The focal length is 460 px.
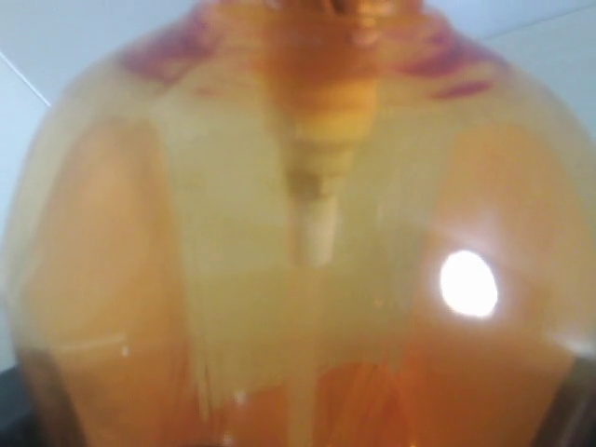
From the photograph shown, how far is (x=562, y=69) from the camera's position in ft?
1.216

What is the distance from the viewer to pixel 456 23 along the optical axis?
432 millimetres

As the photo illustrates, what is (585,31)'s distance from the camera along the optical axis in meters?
0.391
